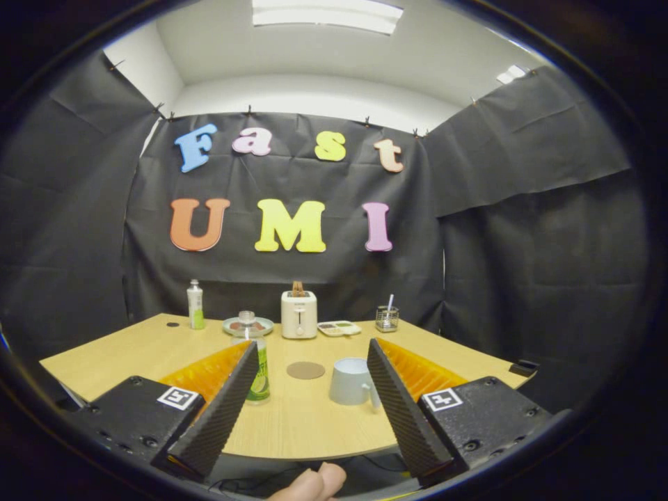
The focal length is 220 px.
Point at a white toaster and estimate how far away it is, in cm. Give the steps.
Location: (298, 314)
Edges: (281, 314), (316, 314)
Size in pixels = 316 - 281 = 35 px
Actual size ≈ 12.4 cm
Distance = focal length * actual size / size in pixels = 220 * 12.4 / 35 = 77.9 cm
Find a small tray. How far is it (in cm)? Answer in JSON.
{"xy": [339, 328], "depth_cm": 84.0}
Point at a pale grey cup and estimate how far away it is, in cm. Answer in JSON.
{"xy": [348, 380], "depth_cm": 33.4}
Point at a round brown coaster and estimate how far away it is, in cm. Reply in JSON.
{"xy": [305, 370], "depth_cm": 48.9}
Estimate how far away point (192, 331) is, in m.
0.701
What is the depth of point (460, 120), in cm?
89.1
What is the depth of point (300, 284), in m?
0.850
